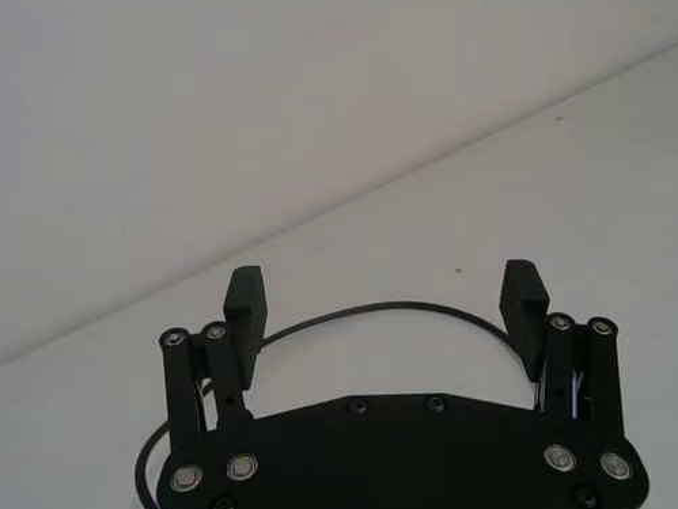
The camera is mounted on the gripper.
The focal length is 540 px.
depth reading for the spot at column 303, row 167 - 0.522 meters.
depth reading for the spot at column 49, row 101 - 0.396 meters.
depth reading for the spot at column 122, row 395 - 0.407 meters.
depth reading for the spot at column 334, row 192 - 0.551 meters.
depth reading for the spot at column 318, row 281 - 0.472 meters.
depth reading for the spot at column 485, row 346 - 0.369 meters.
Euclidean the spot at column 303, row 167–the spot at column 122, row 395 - 0.256 meters.
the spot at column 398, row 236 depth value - 0.497 meters.
